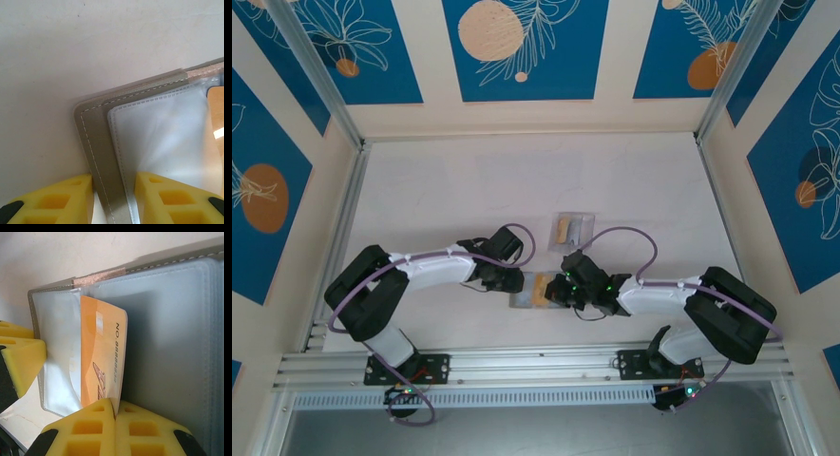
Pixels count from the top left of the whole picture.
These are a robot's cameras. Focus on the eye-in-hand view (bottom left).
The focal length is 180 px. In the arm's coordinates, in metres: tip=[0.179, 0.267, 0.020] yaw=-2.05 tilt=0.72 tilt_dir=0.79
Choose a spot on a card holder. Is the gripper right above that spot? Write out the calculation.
Card holder: at (174, 325)
Spot straight below the gripper: (124, 403)
Error right in the image ≈ 0.023 m
Error up in the image ≈ 0.045 m
Image right, in the arm's axes = (cos(yaw), sin(yaw)) = (cos(-2.05), sin(-2.05)) = (-0.461, -0.887)
Image up, in the arm's axes = (-sin(yaw), cos(yaw)) = (0.887, -0.461)
Move = error right * image right + error up * image up = 0.023 * (-0.461, -0.887) + 0.045 * (0.887, -0.461) = (0.029, -0.041) m
Goal = tip + move = (0.179, 0.267) + (0.029, -0.041) = (0.208, 0.226) m
Length of the move = sqrt(0.029^2 + (-0.041)^2) = 0.050 m
Lined up (within 0.02 m)? 0.050 >= 0.02, so no
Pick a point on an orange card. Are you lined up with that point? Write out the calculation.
Orange card: at (103, 348)
Spot straight below the gripper: (124, 403)
Error right in the image ≈ -0.005 m
Error up in the image ≈ 0.033 m
Image right, in the arm's axes = (cos(yaw), sin(yaw)) = (cos(-2.05), sin(-2.05)) = (-0.461, -0.887)
Image up, in the arm's axes = (-sin(yaw), cos(yaw)) = (0.887, -0.461)
Move = error right * image right + error up * image up = -0.005 * (-0.461, -0.887) + 0.033 * (0.887, -0.461) = (0.032, -0.011) m
Goal = tip + move = (0.179, 0.267) + (0.032, -0.011) = (0.211, 0.256) m
Length of the move = sqrt(0.032^2 + (-0.011)^2) = 0.034 m
Lined up (within 0.02 m)? 0.034 >= 0.02, so no
